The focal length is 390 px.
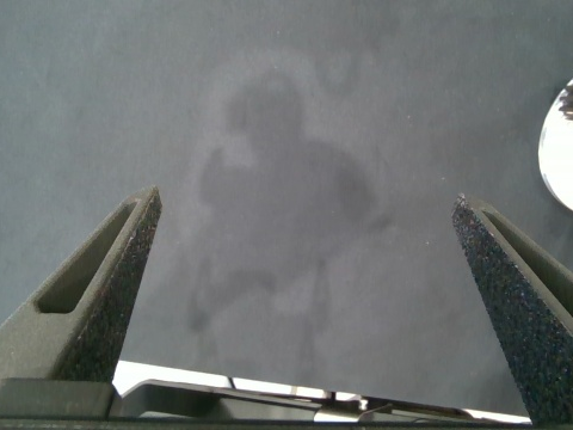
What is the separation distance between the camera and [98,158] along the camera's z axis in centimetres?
31.8

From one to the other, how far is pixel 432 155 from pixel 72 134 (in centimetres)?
29.8

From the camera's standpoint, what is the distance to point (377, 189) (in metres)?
0.332

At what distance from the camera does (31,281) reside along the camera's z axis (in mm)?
349

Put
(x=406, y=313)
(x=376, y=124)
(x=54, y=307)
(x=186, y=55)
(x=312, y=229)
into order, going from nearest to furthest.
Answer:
(x=54, y=307) → (x=186, y=55) → (x=376, y=124) → (x=312, y=229) → (x=406, y=313)

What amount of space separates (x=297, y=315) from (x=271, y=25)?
0.251 m

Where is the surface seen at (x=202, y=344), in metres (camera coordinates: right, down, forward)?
(-0.082, 0.126, 0.373)

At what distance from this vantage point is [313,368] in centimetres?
38.5

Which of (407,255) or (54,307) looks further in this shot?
(407,255)

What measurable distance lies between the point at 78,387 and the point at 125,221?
0.052m

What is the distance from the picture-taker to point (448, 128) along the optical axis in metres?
0.319

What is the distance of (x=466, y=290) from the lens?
362 millimetres

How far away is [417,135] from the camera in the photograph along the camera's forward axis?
0.320 metres

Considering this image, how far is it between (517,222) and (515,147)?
68mm

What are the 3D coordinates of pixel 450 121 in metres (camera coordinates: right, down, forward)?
(0.133, -0.076, 0.317)

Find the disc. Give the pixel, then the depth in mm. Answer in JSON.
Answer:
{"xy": [556, 152], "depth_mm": 321}

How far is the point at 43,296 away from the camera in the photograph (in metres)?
0.079

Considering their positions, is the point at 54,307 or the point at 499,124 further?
the point at 499,124
